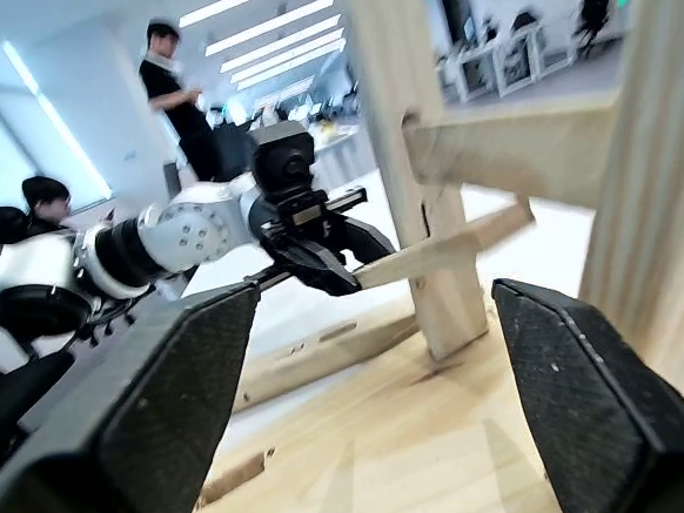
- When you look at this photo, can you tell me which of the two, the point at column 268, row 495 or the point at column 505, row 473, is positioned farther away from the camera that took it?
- The point at column 268, row 495.
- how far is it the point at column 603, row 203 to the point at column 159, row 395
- About 9.8 cm.
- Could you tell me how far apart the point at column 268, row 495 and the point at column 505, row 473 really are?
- About 12.6 cm.
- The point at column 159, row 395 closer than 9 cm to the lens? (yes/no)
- Yes.
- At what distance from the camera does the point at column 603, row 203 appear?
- About 7.9 cm.
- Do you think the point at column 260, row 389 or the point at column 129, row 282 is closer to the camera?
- The point at column 260, row 389.
